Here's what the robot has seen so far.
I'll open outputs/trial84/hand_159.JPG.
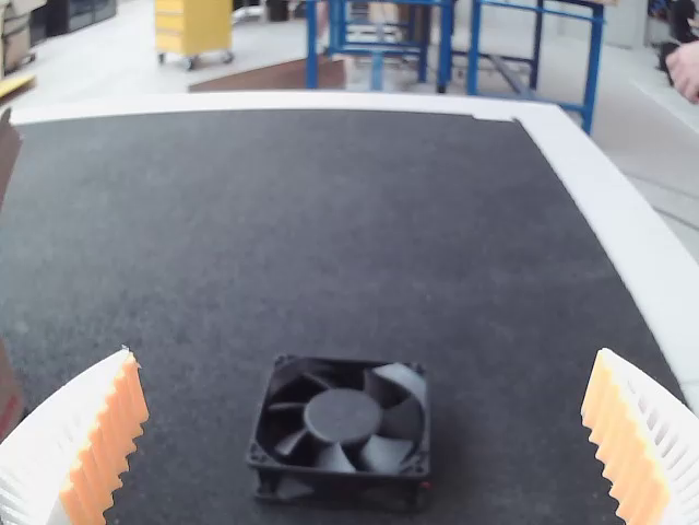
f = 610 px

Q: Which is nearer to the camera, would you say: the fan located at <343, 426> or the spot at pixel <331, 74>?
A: the fan located at <343, 426>
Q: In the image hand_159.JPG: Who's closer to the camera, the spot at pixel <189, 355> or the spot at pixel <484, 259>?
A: the spot at pixel <189, 355>
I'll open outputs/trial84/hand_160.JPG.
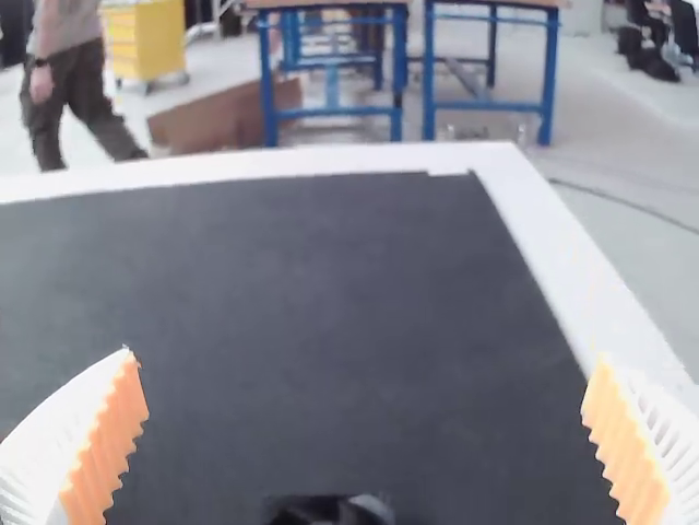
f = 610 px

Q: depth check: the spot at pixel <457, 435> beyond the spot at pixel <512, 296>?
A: no
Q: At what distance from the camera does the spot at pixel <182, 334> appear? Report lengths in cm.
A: 60.8 centimeters
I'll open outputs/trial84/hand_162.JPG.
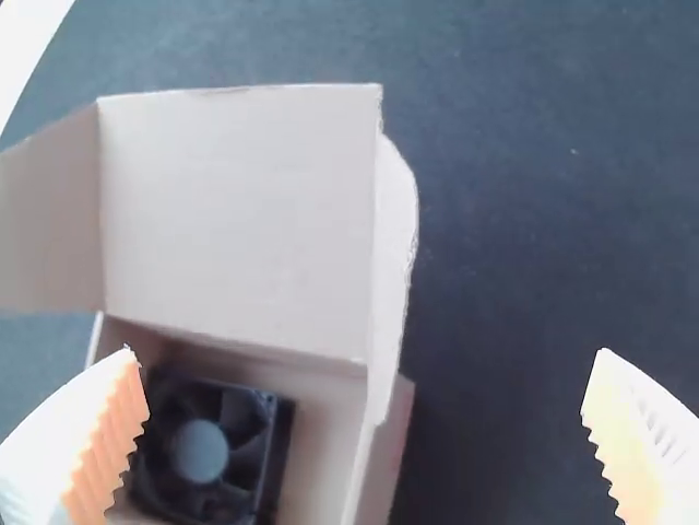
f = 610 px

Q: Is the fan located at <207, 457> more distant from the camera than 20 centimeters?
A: yes
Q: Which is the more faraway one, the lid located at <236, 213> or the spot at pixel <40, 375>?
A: the spot at pixel <40, 375>
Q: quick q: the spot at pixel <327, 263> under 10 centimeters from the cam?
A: no
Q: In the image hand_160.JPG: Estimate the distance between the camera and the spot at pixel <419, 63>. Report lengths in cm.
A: 402.0 centimeters
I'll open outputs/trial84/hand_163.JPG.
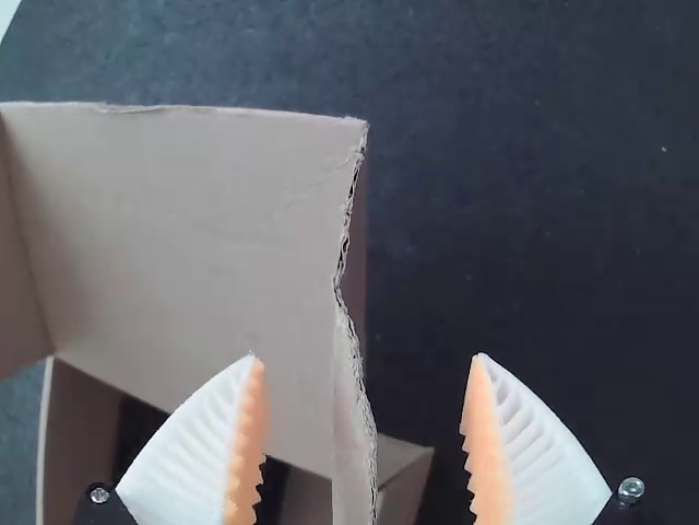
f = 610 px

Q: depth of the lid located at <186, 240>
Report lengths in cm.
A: 17.9 centimeters
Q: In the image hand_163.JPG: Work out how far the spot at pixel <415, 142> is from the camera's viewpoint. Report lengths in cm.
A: 30.6 centimeters
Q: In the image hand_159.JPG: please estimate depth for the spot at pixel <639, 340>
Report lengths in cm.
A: 42.9 centimeters
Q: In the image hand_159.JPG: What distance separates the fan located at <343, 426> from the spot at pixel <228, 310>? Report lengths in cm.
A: 18.2 centimeters
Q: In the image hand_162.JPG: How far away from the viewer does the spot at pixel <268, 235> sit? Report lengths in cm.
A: 27.4 centimeters
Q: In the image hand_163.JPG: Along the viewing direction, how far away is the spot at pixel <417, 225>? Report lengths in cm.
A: 30.0 centimeters
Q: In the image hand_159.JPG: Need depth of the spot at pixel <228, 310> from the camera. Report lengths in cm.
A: 46.0 centimeters
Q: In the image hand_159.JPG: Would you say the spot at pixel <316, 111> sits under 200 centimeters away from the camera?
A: yes
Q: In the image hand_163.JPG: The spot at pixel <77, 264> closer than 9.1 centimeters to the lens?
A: no
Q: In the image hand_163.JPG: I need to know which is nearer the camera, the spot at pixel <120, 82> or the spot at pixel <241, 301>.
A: the spot at pixel <241, 301>
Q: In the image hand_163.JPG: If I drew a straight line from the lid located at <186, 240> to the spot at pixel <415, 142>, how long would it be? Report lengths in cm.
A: 16.2 centimeters
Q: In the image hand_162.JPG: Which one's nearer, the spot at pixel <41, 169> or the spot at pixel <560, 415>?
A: the spot at pixel <41, 169>
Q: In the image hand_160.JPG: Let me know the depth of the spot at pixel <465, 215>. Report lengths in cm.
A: 81.5 centimeters
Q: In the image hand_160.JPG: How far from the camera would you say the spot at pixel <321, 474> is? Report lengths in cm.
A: 44.9 centimeters
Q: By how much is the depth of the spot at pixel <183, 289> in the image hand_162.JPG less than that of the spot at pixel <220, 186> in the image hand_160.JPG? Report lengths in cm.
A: 62.9 centimeters
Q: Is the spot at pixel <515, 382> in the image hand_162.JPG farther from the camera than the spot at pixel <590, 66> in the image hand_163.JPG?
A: yes
